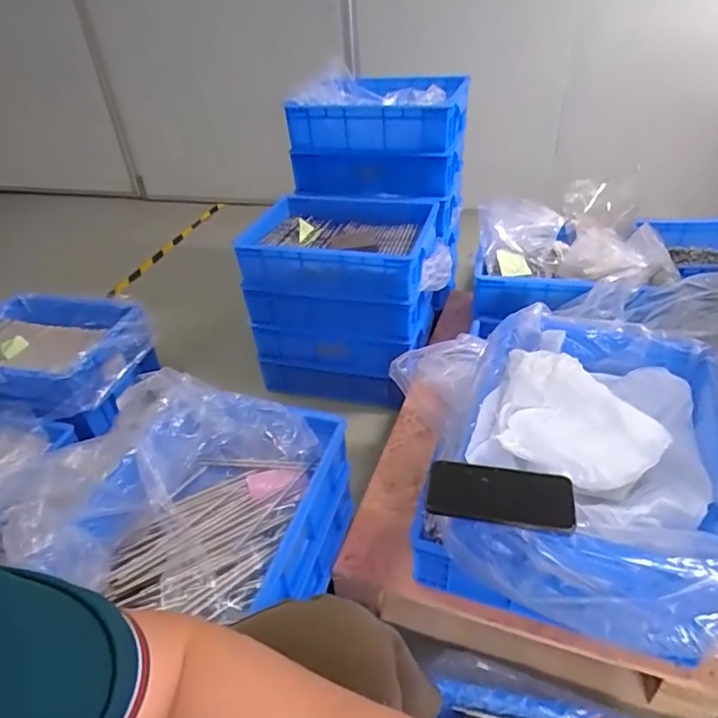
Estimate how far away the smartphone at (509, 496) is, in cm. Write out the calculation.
Edges: (427, 487), (574, 506)
Real span parallel to the image plane ≈ 17.2 cm
Span in the image = √((574 - 427)² + (506 - 487)²) = 148 px
Focal length ≈ 520 px
Depth = focal length · real span / span in the image = 520 · 17.2 / 148 = 60.4 cm
